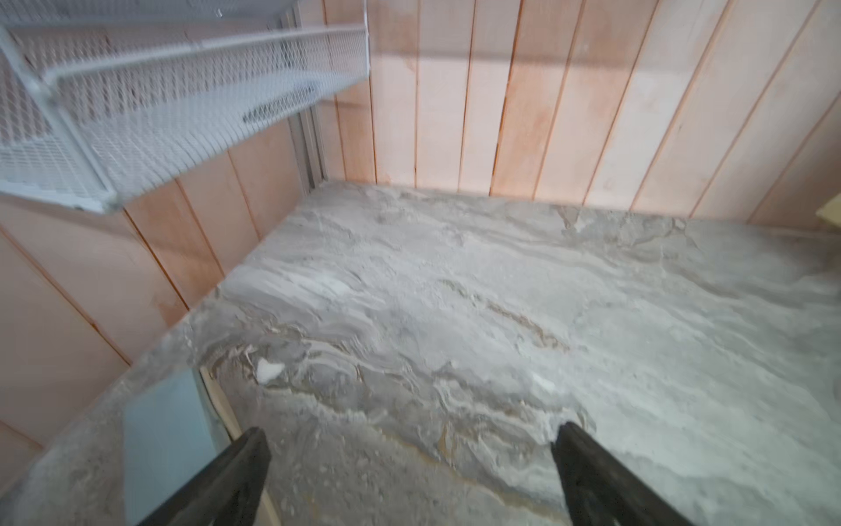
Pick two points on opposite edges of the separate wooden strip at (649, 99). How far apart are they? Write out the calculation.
Physical span ≈ 6.3 cm
Endpoints: (626, 88), (675, 111)
Span in the image = sqrt((675 - 626)^2 + (111 - 88)^2) = 54 px
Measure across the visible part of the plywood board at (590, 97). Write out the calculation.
Physical span ≈ 6.9 cm
Endpoints: (563, 88), (618, 107)
Span in the image = sqrt((618 - 563)^2 + (107 - 88)^2) = 58 px
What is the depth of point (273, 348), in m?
0.234
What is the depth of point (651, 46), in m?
0.318
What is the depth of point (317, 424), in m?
0.190
